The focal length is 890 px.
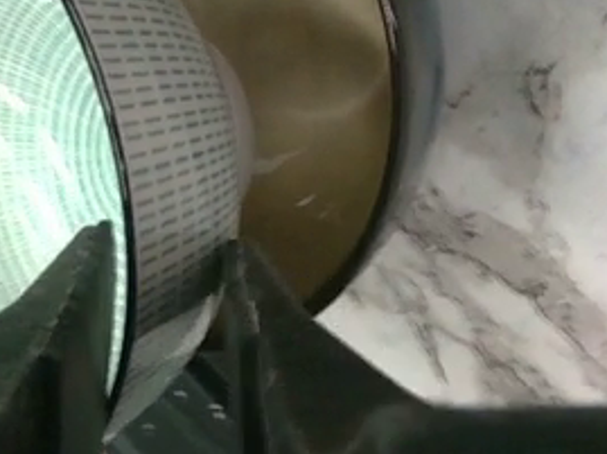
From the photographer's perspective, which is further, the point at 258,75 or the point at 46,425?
the point at 258,75

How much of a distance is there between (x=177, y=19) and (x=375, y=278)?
12.0 centimetres

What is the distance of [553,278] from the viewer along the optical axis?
0.729 feet

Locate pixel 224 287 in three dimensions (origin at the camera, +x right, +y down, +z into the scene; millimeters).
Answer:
(-12, 9, 137)

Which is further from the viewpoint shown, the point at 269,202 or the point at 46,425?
the point at 269,202

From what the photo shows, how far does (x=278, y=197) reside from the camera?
0.578ft

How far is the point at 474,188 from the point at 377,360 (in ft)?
0.192

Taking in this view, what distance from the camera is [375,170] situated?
0.536 ft

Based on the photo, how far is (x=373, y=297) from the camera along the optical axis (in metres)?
0.248

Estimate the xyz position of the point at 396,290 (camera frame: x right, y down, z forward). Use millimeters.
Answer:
(24, 16, 244)

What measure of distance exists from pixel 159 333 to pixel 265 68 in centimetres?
6.0

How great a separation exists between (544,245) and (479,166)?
0.079 feet

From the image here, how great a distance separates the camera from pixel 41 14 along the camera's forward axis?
180mm

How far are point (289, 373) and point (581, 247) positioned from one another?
0.471 feet

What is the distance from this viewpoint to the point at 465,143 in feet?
0.728

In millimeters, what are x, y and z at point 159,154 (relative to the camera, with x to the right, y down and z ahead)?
(-21, -11, 130)

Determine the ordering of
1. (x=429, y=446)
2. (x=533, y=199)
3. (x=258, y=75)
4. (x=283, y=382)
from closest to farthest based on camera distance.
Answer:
(x=429, y=446)
(x=283, y=382)
(x=258, y=75)
(x=533, y=199)

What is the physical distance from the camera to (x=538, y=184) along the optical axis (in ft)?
0.711

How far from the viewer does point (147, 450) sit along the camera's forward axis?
0.308 meters

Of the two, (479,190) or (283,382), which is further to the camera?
(479,190)

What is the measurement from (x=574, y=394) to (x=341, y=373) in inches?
6.06

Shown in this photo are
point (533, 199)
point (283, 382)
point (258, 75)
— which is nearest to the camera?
point (283, 382)

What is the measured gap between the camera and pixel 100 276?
0.424ft
